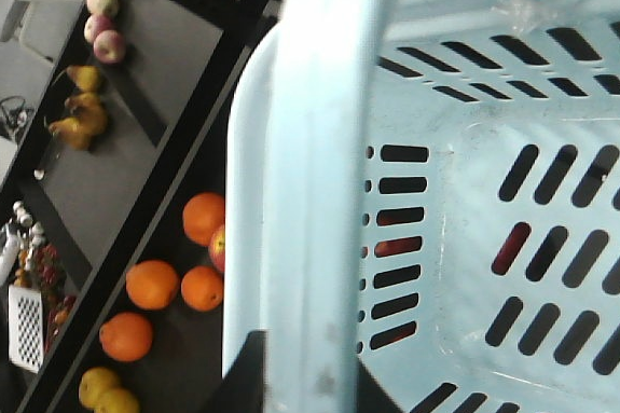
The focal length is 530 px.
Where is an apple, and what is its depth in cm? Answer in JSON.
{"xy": [109, 43], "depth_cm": 134.7}
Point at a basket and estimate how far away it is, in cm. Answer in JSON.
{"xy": [493, 200], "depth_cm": 29.1}
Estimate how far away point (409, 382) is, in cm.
30.0
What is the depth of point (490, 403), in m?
0.288
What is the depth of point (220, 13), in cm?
88.7
